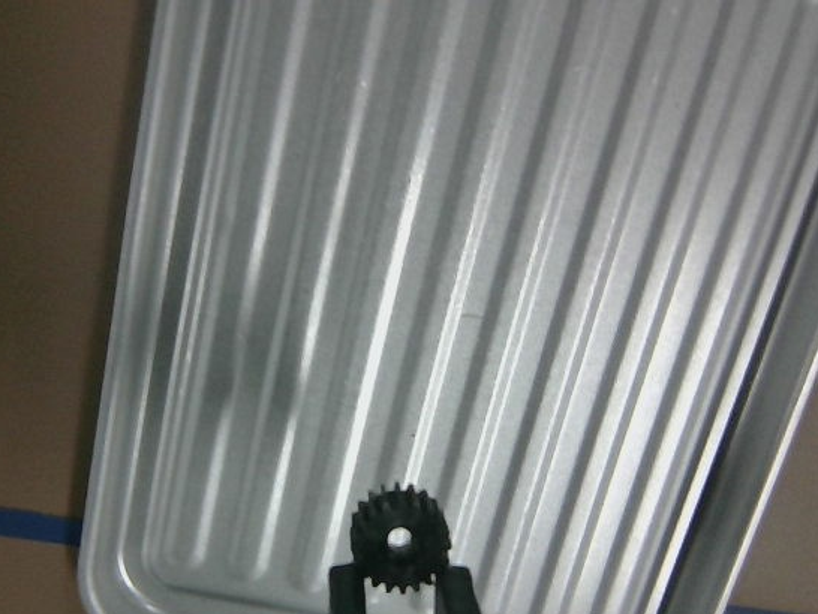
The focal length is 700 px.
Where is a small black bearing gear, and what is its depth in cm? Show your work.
Pixel: (399, 527)
Endpoints: (352, 547), (446, 528)
Apparent size = sqrt((446 - 352)**2 + (547 - 528)**2) = 96 px
Physical size ~ 2.1 cm
Depth = focal length * physical size / apparent size = 700 * 2.1 / 96 = 15.3 cm
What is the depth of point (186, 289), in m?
0.20
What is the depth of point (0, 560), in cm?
22.3
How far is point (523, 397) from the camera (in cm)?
21.3
